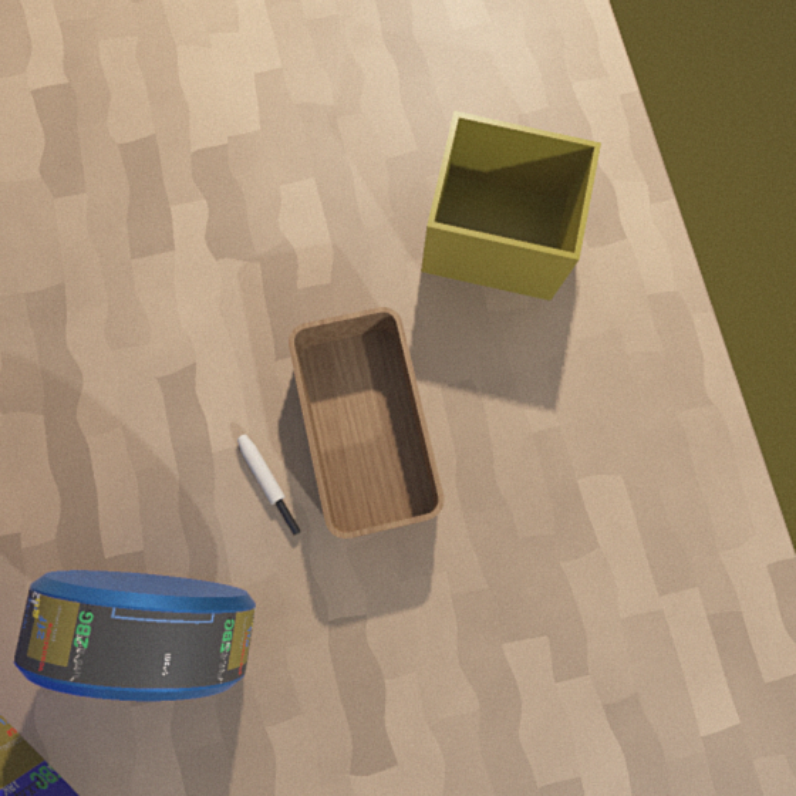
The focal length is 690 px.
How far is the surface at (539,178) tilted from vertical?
0 deg
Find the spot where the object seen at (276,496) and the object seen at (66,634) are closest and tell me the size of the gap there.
3.4 cm
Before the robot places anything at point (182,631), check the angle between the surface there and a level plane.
37 deg
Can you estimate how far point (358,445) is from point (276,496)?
4.5 cm
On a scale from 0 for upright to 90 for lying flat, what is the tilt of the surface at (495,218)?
90 deg
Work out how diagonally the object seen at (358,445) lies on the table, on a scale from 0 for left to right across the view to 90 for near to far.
77 deg
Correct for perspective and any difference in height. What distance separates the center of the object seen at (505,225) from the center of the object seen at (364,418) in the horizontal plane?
12.0 cm
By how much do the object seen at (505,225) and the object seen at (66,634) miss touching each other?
17.0 cm
